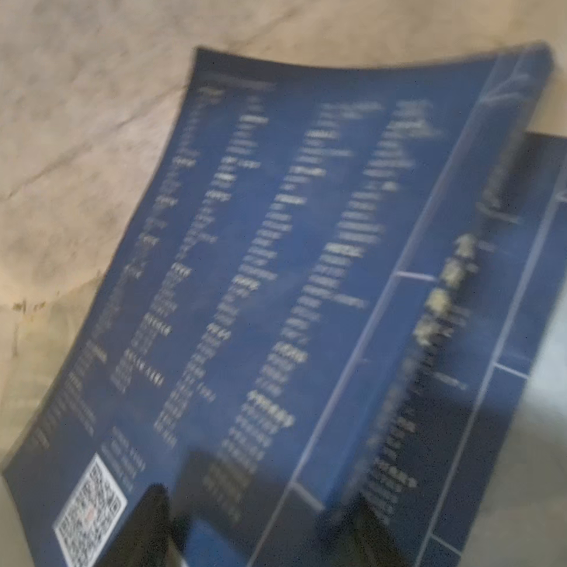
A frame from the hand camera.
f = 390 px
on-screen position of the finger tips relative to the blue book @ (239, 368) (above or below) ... below
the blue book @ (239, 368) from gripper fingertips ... 27 mm
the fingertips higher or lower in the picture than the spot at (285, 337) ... lower
